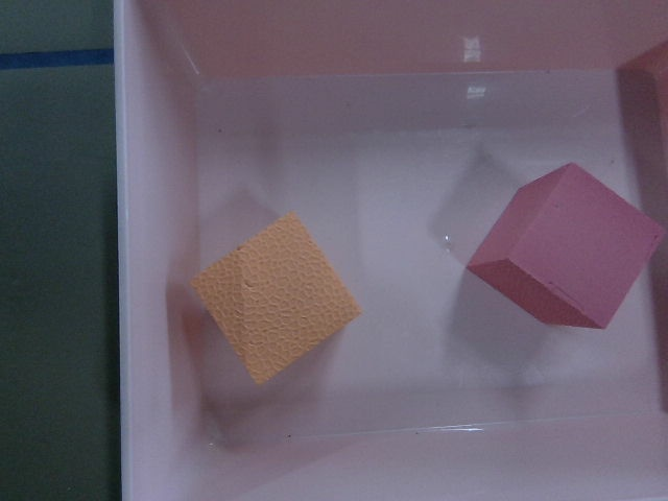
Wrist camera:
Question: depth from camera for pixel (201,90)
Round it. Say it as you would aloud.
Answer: Thirty centimetres.

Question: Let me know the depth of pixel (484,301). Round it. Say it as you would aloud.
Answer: Thirty centimetres.

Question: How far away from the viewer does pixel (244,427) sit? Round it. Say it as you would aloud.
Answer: Twenty-nine centimetres.

